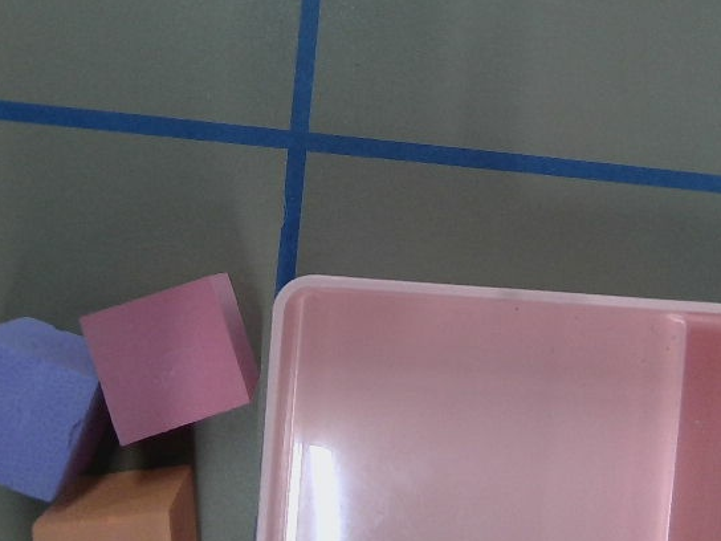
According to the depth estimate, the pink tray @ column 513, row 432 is 339 mm from the camera.
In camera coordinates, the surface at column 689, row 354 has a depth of 342 mm.
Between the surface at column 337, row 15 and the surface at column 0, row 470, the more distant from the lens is the surface at column 337, row 15.
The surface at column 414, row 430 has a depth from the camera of 334 mm.
